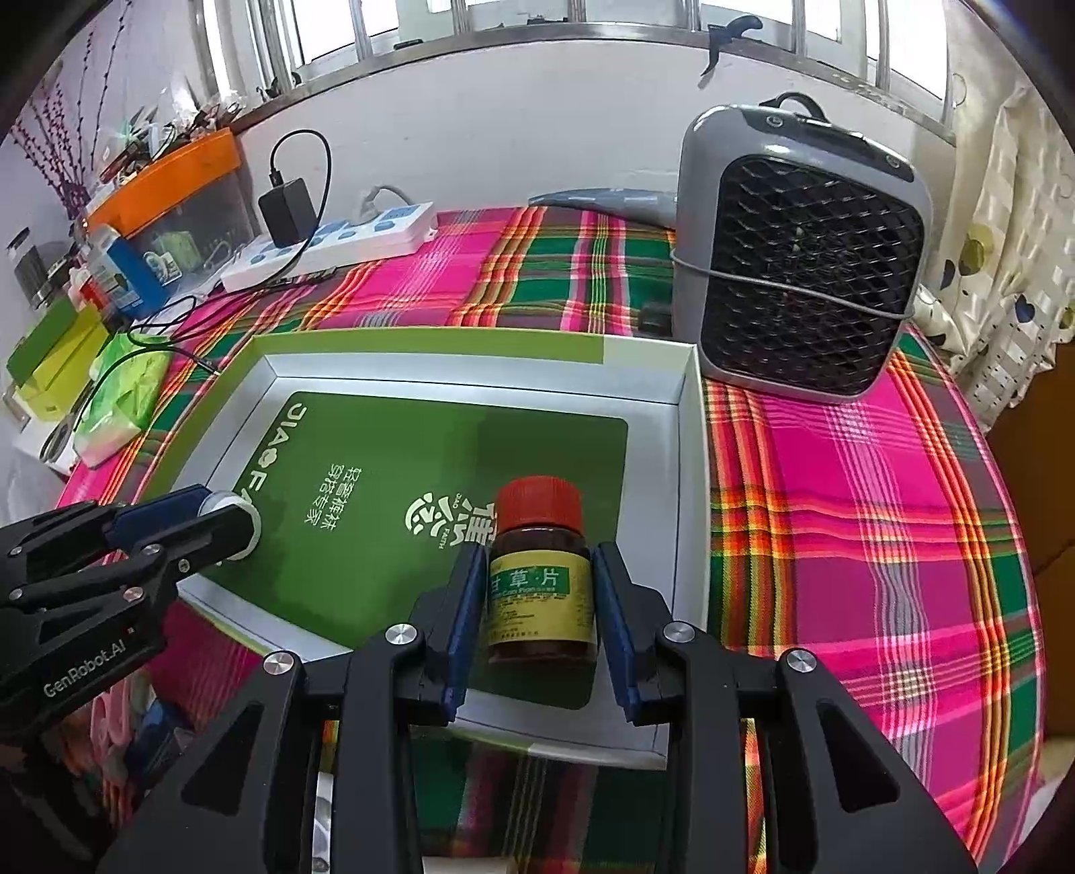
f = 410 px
Question: Look at the brown bottle: is the plaid cloth at pixel (867, 541) to its left or its right in the photo?
(A) left
(B) right
Answer: (B)

Question: In the photo, is the plaid cloth at pixel (867, 541) right or left of the red cap at pixel (531, 499)?
(A) right
(B) left
Answer: (A)

Question: Is the brown bottle thinner than 1.3 cm in width?
(A) Yes
(B) No
Answer: (B)

